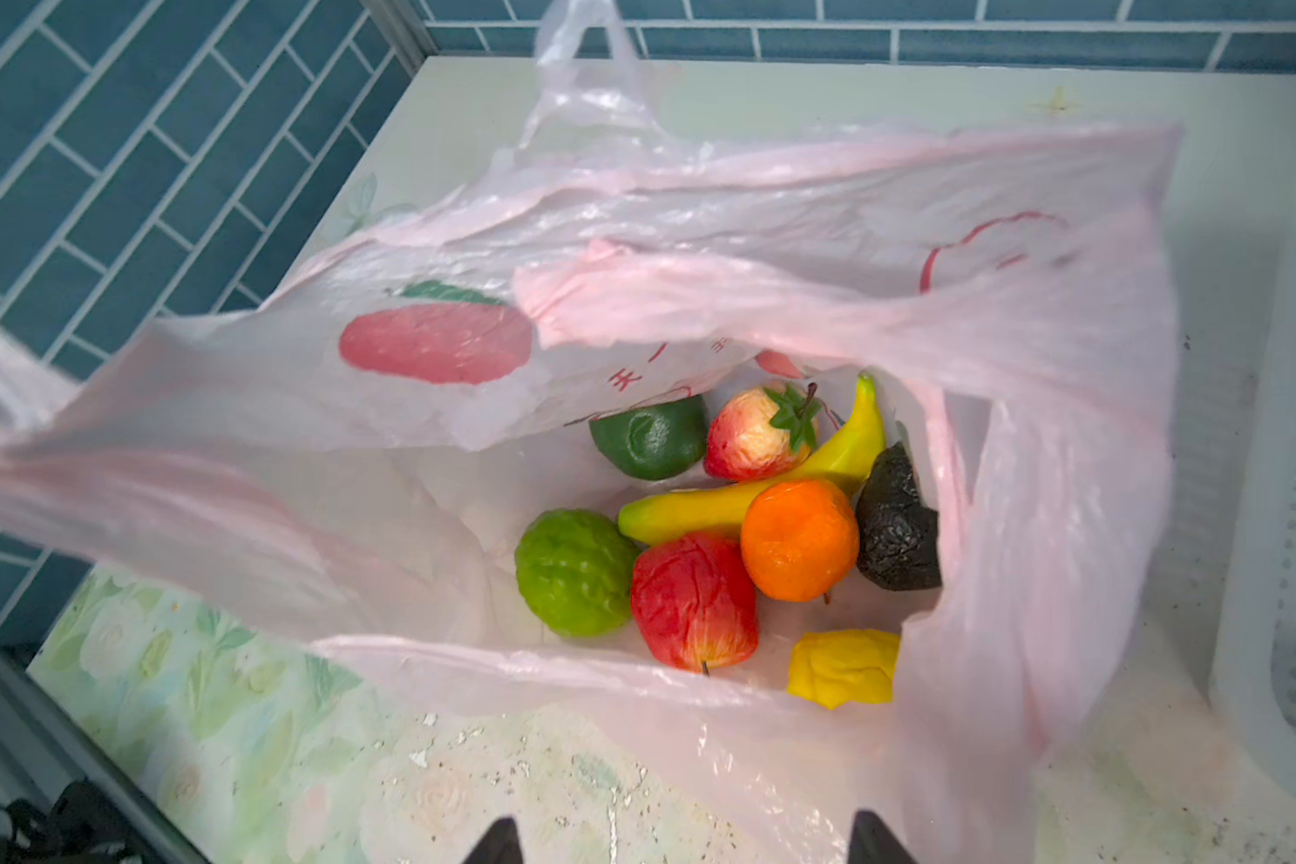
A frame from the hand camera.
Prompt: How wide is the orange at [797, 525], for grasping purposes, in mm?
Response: ~54mm

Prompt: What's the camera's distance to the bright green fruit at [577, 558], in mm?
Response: ~310mm

